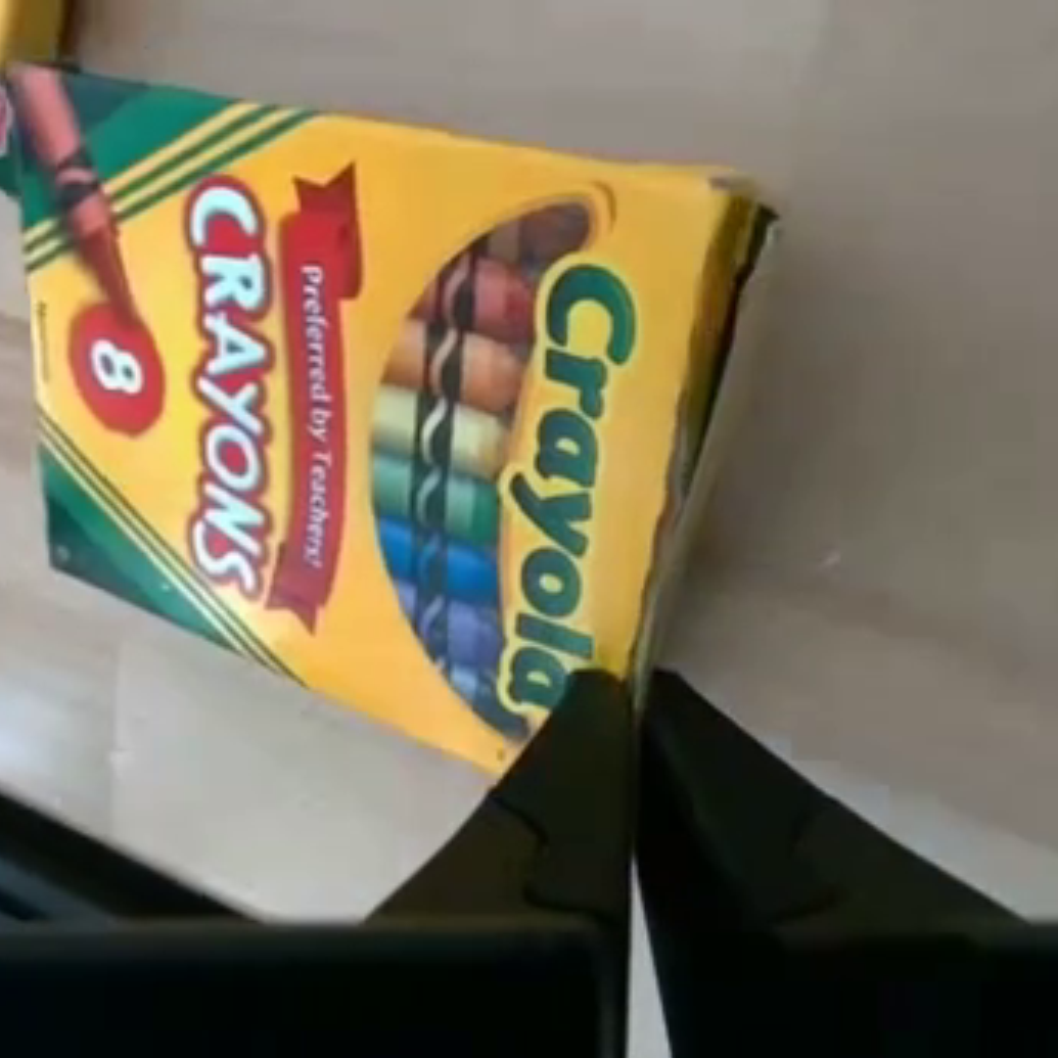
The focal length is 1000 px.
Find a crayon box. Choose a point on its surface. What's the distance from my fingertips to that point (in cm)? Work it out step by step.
Where the fingertips would meet: pixel (639, 718), depth ≈ 10.9 cm
Crayon box: pixel (384, 323), depth ≈ 10.5 cm
Ahead = object depth − fingertip depth = 10.5 − 10.9 = -0.4 cm
Right of the fingertips ≈ -2.7 cm
Down from the fingertips ≈ -4.2 cm
Total distance = √(ahead² + right² + down²) = √((-0.4)² + (-2.7)² + (-4.2)²) = 5.0 cm
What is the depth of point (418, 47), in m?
0.119
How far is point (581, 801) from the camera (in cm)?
7.3
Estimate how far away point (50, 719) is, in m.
0.179
